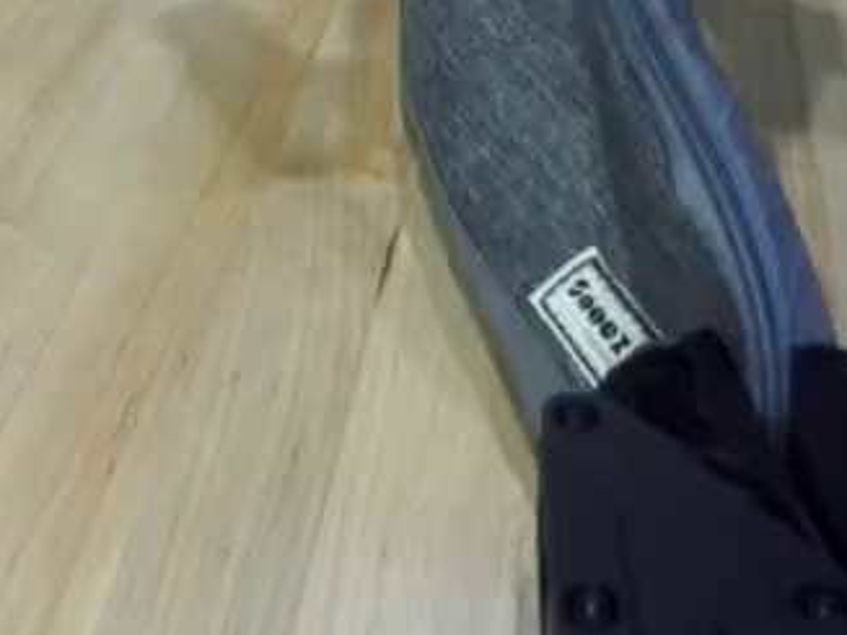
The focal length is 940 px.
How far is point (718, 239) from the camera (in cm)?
19.2
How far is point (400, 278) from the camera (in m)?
0.284
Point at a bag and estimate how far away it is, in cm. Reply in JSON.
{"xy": [594, 200], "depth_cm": 23.1}
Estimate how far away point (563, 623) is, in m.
0.104
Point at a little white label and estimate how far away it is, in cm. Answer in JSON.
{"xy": [604, 320], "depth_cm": 22.3}
